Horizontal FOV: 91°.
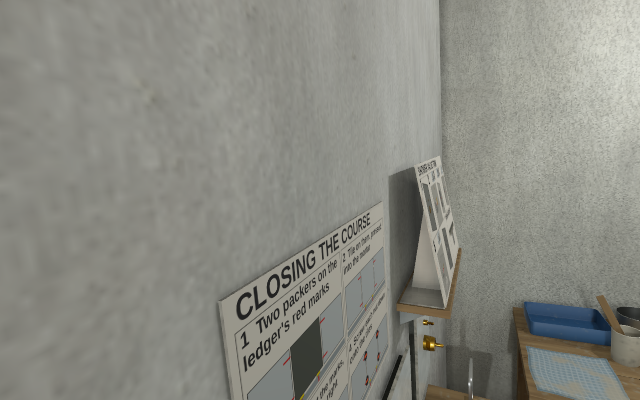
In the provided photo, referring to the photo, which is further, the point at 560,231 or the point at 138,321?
the point at 560,231

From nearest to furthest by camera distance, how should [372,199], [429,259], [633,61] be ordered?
[372,199]
[429,259]
[633,61]

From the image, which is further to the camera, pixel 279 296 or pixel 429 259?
pixel 429 259

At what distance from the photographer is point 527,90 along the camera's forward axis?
133.4cm

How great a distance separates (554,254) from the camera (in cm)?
138.9

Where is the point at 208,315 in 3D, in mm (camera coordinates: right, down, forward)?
(-77, 80, 218)

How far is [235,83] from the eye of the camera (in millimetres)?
242

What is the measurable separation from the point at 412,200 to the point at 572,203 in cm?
93.4

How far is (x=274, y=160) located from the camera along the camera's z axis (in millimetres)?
288

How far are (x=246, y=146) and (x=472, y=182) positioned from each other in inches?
57.50

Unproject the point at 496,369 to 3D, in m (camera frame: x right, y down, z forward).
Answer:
(0.886, 0.851, 1.581)

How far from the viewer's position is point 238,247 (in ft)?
0.80

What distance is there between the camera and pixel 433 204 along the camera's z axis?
2.401 feet

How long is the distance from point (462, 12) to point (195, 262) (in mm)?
1632

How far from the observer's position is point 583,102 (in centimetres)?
125.9

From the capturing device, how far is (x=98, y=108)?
0.15 metres

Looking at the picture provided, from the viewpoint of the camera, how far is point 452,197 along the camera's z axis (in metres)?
1.54

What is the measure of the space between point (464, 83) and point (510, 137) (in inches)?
12.46

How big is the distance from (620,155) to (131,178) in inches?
65.91

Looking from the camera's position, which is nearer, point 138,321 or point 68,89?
point 68,89

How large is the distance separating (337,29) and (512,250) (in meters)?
1.44

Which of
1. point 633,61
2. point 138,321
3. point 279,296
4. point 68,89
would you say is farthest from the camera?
point 633,61

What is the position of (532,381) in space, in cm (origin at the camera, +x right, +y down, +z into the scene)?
(69.2, 59.1, 102.6)
